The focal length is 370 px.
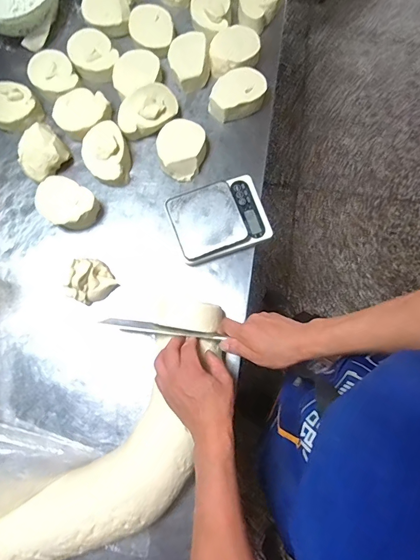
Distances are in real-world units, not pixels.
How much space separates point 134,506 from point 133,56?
2.698 ft

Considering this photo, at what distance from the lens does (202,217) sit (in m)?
0.68

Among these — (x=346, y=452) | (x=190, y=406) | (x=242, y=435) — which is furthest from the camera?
(x=242, y=435)

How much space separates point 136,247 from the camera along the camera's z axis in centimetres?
71.9

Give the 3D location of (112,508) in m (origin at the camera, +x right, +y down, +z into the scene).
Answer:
(-0.139, 0.326, 0.532)

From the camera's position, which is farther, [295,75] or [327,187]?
[295,75]

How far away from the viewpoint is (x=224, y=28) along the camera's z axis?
2.573 feet

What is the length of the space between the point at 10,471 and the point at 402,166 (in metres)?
1.84

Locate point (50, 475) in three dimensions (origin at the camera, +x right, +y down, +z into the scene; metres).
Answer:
(-0.251, 0.307, 0.584)

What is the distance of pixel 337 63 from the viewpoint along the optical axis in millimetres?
1854

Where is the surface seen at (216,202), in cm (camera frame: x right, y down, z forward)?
(1.3, -14.6, 68.3)

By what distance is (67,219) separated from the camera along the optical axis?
667 mm

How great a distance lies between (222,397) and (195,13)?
795mm

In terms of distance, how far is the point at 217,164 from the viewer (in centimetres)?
74.5

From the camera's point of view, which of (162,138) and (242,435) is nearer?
(162,138)

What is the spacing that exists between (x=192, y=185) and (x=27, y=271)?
363 millimetres

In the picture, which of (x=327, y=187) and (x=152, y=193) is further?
(x=327, y=187)

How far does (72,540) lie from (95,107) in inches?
28.92

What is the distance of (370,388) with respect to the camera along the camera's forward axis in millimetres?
351

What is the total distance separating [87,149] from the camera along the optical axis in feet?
2.35

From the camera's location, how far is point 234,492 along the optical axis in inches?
16.13

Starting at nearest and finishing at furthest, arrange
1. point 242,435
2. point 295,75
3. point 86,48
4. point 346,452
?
point 346,452 → point 86,48 → point 242,435 → point 295,75

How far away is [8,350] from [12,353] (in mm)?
11
